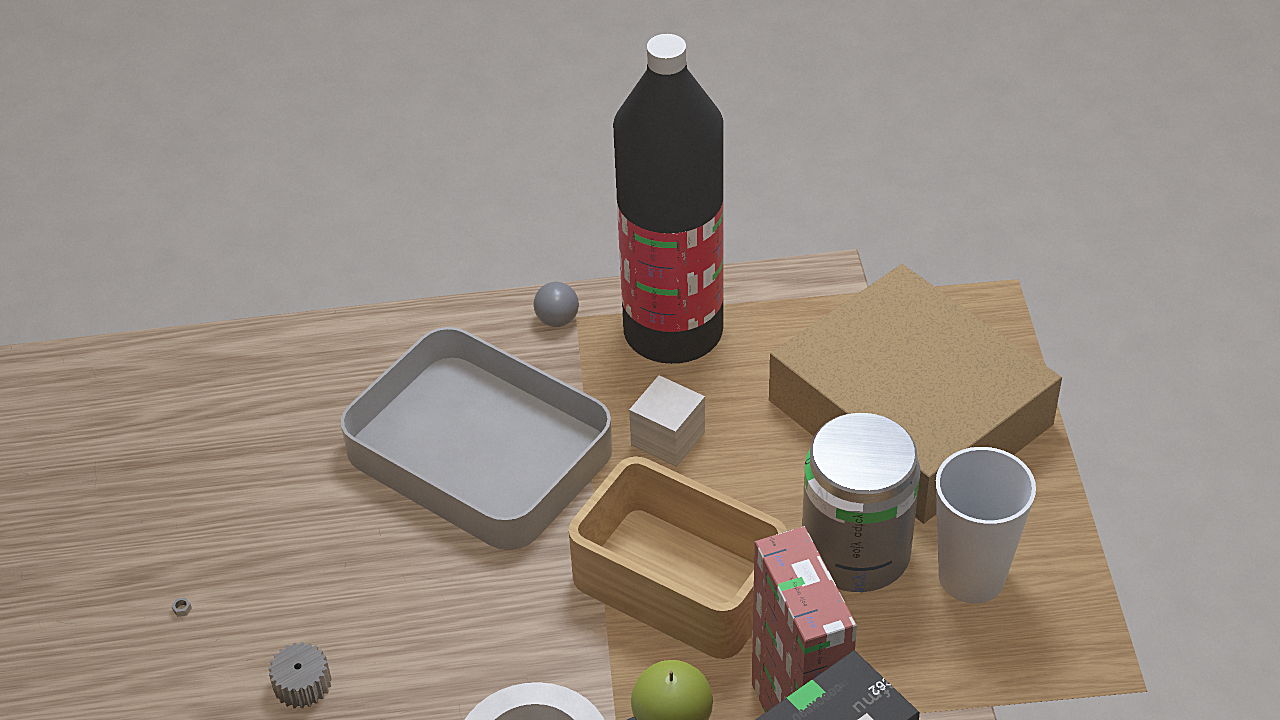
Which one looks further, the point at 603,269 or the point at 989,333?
the point at 603,269

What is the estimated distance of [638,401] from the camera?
1.66m

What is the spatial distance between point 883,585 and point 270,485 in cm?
50.8

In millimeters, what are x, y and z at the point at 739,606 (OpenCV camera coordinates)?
(74, 183, 1498)

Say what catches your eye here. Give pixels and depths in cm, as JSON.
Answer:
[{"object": "cup", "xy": [977, 542], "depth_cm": 149.7}, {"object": "nut", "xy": [179, 603], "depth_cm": 158.3}]

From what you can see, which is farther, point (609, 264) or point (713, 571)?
point (609, 264)

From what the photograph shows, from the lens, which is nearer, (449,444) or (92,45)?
(449,444)

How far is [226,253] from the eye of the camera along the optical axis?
2897 mm

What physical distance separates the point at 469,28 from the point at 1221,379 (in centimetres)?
130.7

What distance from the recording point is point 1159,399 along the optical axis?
2.66 m

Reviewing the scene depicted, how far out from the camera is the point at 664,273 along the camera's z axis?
5.469 ft

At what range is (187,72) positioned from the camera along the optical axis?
318.0 centimetres

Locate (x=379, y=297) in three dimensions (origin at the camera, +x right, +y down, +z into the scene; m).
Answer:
(-0.364, -0.087, 2.827)

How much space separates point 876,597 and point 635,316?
32.8cm

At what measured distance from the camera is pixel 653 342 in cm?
173.2

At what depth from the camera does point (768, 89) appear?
311.1cm

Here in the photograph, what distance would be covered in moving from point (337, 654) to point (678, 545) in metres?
0.28

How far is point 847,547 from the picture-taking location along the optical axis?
5.018 ft
